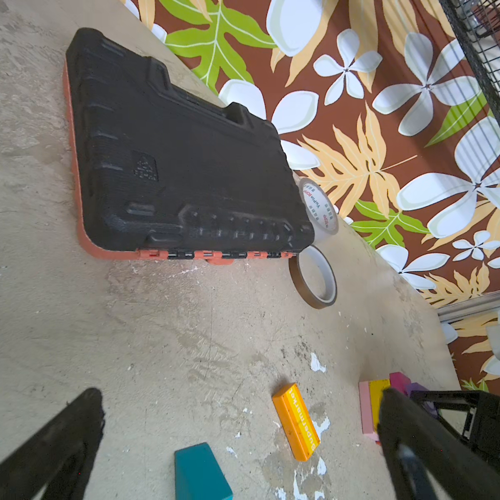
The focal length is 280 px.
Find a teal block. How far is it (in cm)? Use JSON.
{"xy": [202, 483], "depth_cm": 19.1}
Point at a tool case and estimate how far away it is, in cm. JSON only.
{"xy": [186, 190], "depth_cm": 23.9}
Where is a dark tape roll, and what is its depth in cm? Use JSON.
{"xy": [319, 301], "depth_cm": 38.6}
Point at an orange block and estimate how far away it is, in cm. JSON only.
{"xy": [291, 408], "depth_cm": 27.6}
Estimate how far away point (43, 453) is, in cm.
6.7
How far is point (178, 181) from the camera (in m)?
0.238
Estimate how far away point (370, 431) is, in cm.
35.2
